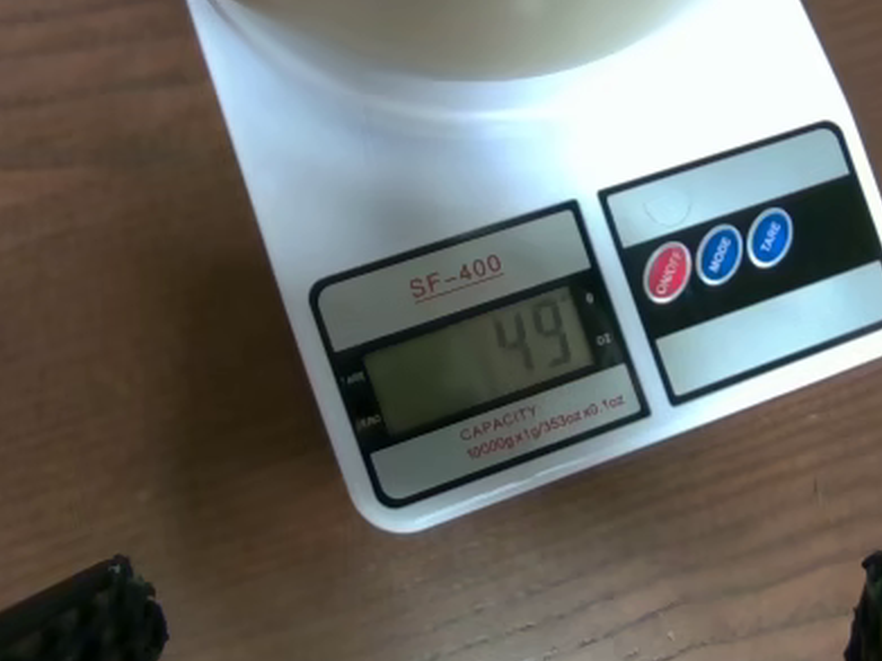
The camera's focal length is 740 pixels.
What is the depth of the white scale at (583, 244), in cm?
18.4
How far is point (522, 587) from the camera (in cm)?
18.1
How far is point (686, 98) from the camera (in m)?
0.18
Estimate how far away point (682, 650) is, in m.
0.18
